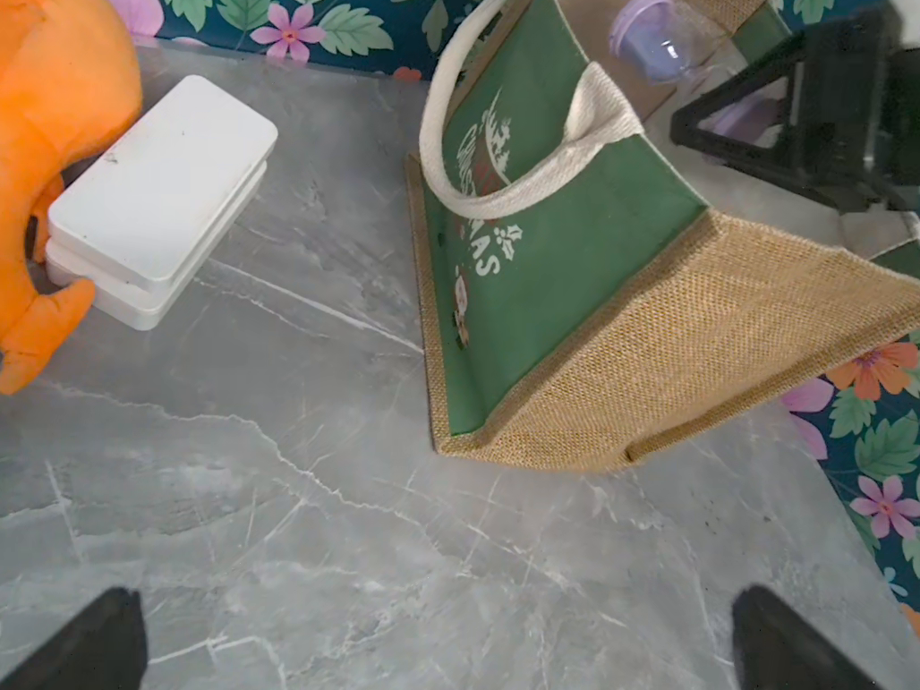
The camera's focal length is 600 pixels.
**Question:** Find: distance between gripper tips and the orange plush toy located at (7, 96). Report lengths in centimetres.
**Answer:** 32.2

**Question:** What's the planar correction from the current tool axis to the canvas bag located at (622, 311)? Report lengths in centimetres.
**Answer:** right 8.1, down 5.2

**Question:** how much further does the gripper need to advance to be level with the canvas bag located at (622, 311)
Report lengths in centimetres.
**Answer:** 17.9

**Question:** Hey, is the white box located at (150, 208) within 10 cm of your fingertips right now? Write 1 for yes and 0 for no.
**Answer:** 0

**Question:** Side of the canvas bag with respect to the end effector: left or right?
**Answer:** right

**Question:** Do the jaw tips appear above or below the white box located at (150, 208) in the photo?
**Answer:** below

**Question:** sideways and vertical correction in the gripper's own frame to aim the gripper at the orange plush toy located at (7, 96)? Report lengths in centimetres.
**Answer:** left 21.5, up 2.8

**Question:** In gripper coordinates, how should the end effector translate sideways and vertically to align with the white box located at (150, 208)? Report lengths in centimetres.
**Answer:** left 16.0, down 2.8

